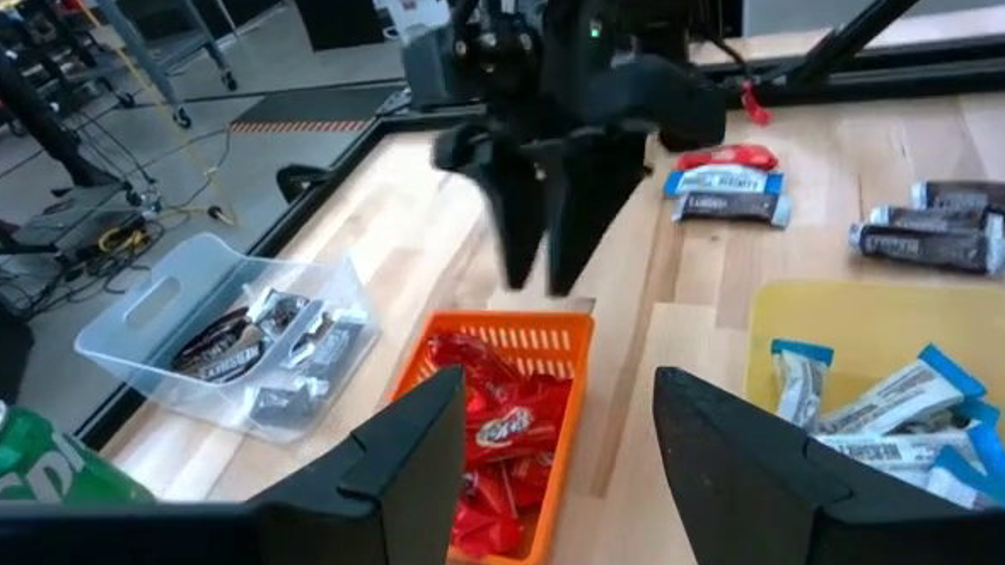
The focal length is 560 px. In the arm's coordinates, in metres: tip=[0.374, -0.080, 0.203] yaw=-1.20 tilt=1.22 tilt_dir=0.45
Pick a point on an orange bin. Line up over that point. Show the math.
Orange bin: pixel (499, 429)
Where the gripper would land: below the picture
Error right in the picture ≈ -0.051 m
Error up in the picture ≈ 0.110 m
Picture right, in the arm's axes = (cos(yaw), sin(yaw)) = (cos(-1.20), sin(-1.20)) = (0.362, -0.932)
Picture up, in the arm's axes = (-sin(yaw), cos(yaw)) = (0.932, 0.362)
Move = error right × picture right + error up × picture up = -0.051 × (0.362, -0.932) + 0.110 × (0.932, 0.362) = (0.084, 0.087) m
Goal = tip + move = (0.374, -0.080) + (0.084, 0.087) = (0.458, 0.007) m
Distance to move = √(0.084² + 0.087²) = 0.121 m
Lined up before moving (within 0.02 m)? 0.121 ≥ 0.02, so no
